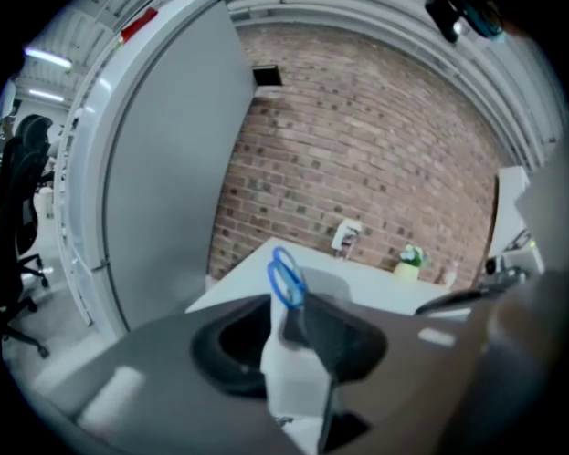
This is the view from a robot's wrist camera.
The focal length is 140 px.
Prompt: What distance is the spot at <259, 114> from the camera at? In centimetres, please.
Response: Estimated at 60.6 cm.

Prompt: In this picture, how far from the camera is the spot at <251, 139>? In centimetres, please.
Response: I'd say 62.9 cm.

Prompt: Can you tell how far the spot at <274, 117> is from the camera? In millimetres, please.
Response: Roughly 601 mm.

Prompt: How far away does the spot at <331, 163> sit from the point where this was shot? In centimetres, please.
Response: Depth: 60.3 cm.

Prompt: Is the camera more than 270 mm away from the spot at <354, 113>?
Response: yes

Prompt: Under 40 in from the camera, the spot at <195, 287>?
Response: yes

